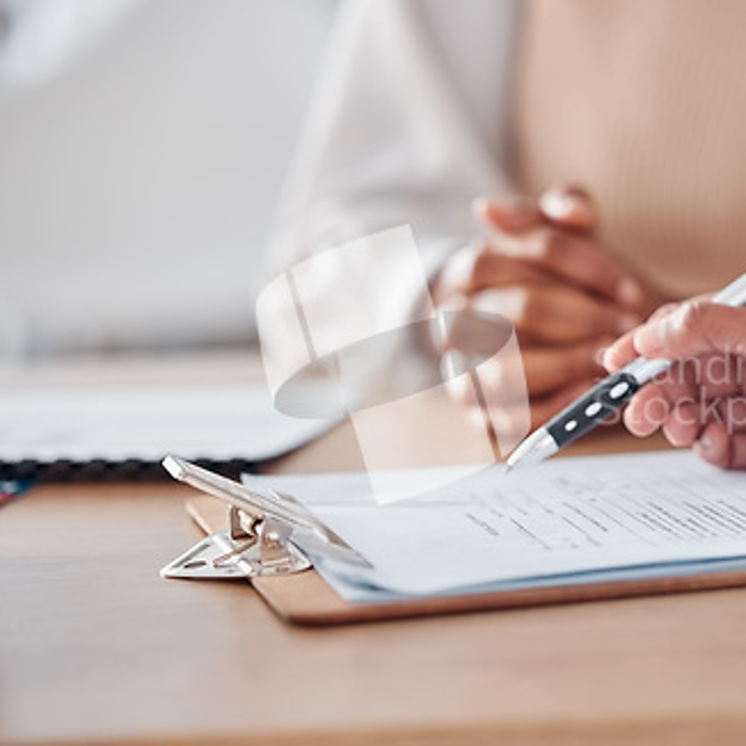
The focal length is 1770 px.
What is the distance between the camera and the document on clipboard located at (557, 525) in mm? 676 millimeters
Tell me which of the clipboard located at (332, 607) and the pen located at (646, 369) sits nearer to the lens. the clipboard
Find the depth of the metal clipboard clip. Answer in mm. 673 millimeters
